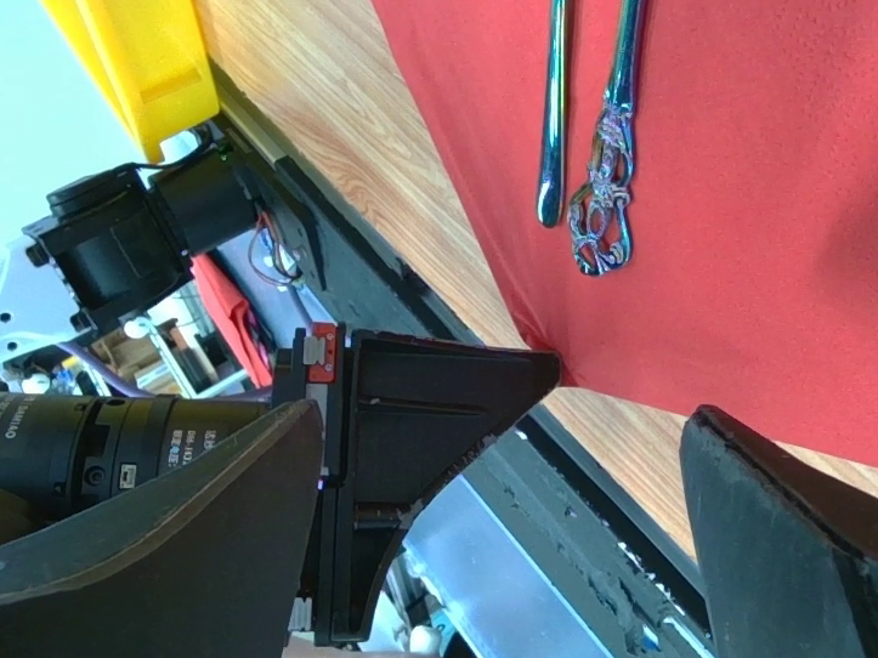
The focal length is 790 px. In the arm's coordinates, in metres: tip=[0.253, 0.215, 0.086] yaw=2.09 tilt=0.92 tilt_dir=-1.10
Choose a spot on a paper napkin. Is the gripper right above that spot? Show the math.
Paper napkin: pixel (828, 164)
Going straight down, the gripper lands at: (760, 248)
Gap right in the image ≈ 0.010 m
Gap up in the image ≈ 0.029 m
Image right, in the arm's axes = (cos(yaw), sin(yaw)) = (cos(2.09), sin(2.09)) = (-0.496, 0.868)
Image up, in the arm's axes = (-sin(yaw), cos(yaw)) = (-0.868, -0.496)
Move = gap right * image right + gap up * image up = 0.010 * (-0.496, 0.868) + 0.029 * (-0.868, -0.496) = (-0.030, -0.006) m
Goal = tip + move = (0.253, 0.215) + (-0.030, -0.006) = (0.223, 0.209) m
Distance to move = sqrt((-0.030)^2 + (-0.006)^2) = 0.031 m
Lined up (within 0.02 m)? 0.031 >= 0.02, so no
